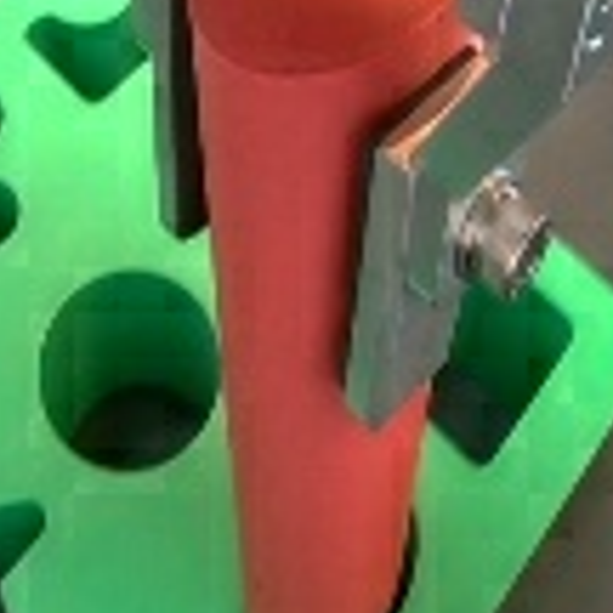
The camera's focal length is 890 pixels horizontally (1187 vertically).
Question: Does the surface at (x=190, y=286) lie beyond 580 mm of the camera?
Answer: No

Question: how far away is the surface at (x=315, y=275) from the camera in this shot
Tell me briefly.
Answer: The camera is 145 mm from the surface at (x=315, y=275).

Question: The surface at (x=190, y=564) is how far from the surface at (x=434, y=133)? Tell me briefly.
Answer: About 135 mm apart.

Question: Can you tell me whether the surface at (x=190, y=564) or the surface at (x=434, y=224) is closer to the camera? Tell me briefly.
Answer: The surface at (x=434, y=224) is nearer.

Question: which one closer to camera, the surface at (x=434, y=133) or the surface at (x=173, y=610)? Tell me briefly.
Answer: The surface at (x=434, y=133).

Question: Estimate the distance from the camera to the surface at (x=485, y=241). Tell me briefly.
Answer: It's about 124 mm away.

Question: What is the true 3D distance from the surface at (x=434, y=224) to the surface at (x=315, y=275)? Tell me briefly.
Answer: They're about 25 mm apart.

